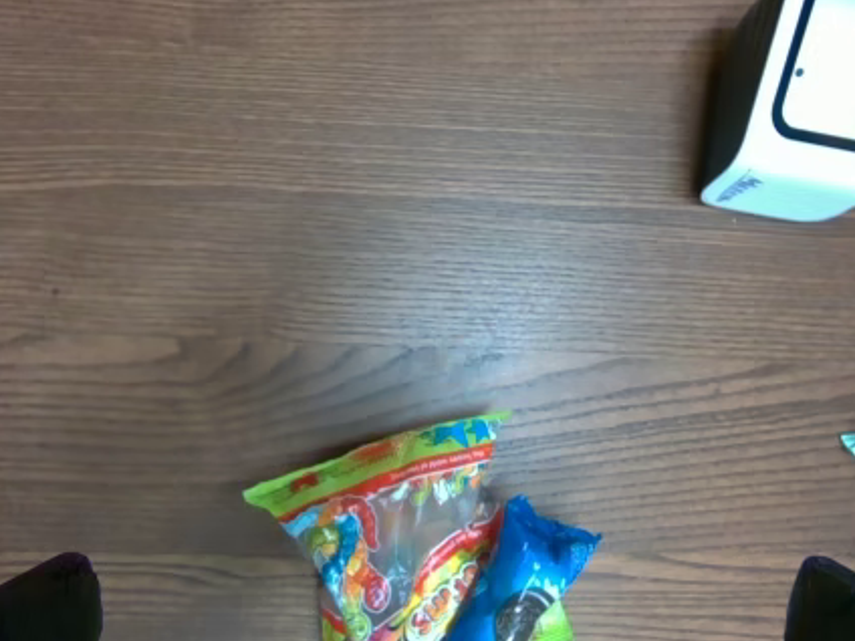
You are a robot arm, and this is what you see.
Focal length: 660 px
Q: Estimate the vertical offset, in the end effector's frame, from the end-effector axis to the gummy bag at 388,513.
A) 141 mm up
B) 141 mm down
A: B
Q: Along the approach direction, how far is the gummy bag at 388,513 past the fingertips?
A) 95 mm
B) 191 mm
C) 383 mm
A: B
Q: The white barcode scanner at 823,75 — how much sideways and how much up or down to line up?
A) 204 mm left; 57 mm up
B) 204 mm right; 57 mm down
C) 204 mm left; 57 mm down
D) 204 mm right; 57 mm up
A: D
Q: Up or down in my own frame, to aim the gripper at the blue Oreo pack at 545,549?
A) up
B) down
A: B
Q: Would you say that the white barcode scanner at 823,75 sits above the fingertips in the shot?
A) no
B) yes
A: B
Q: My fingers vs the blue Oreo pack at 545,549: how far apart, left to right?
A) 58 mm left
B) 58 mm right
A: B
